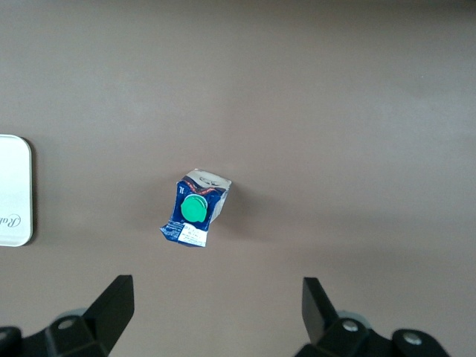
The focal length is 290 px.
### What is the projected distance from the fingertips to the milk at pixel (195, 208) along the approach direction in cm?
The milk at pixel (195, 208) is 19.9cm ahead.

### what's the side-to-side gap from the fingers to the milk at pixel (195, 208)
[cm]
Roughly 4.3cm left for the milk at pixel (195, 208).

